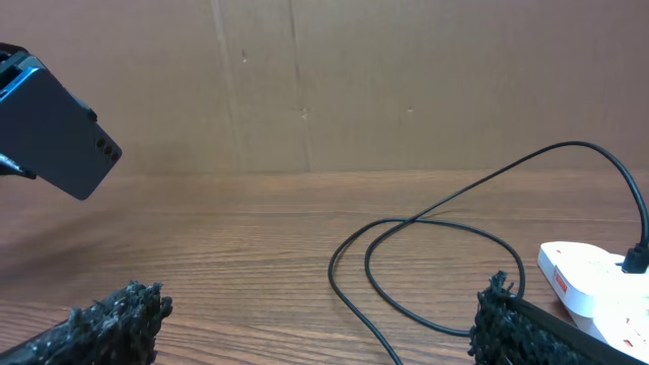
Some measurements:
which way to nudge the arm for the connector, left or right
A: left
B: right
B
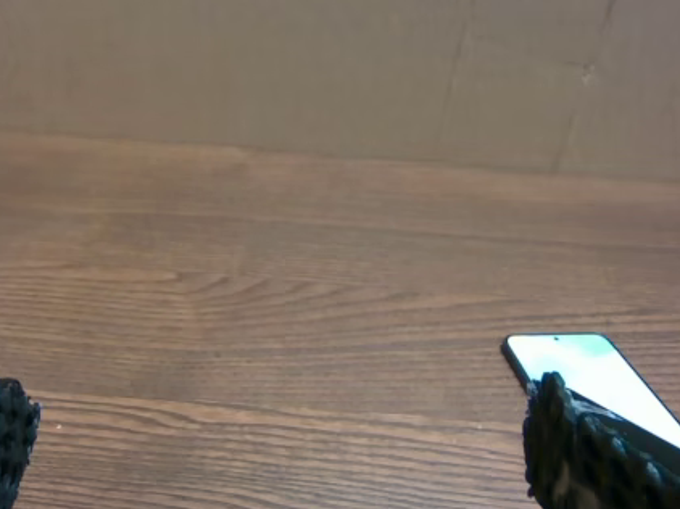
which way to nudge the arm for the phone, left or right
A: right
B: left
A
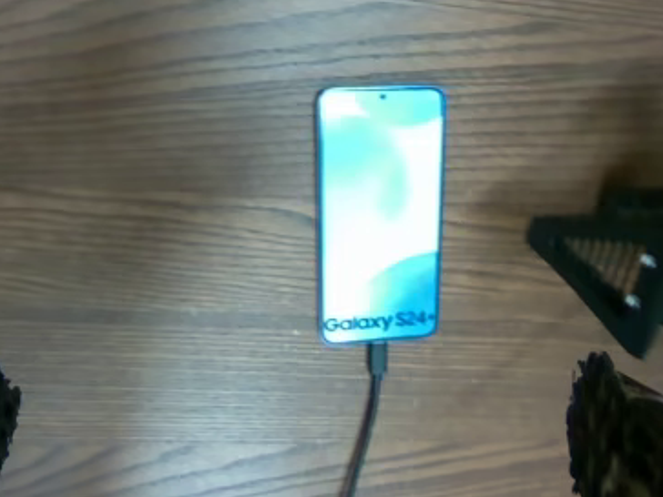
which way to nudge the arm for the phone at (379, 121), left or right
A: right
B: left
A
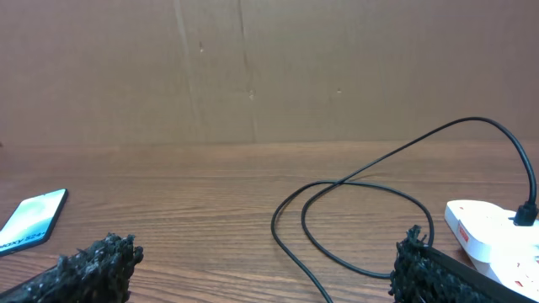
which way to nudge the arm for the connector, left or right
A: right
B: left
A
